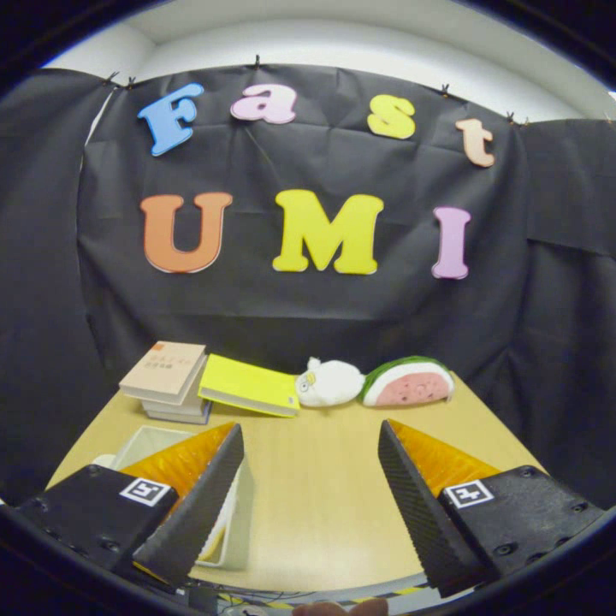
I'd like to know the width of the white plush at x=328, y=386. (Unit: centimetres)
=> 17.6
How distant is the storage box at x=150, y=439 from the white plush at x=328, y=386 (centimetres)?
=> 43.9
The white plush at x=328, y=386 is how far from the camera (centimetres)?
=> 66.2
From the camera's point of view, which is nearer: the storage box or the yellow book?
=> storage box
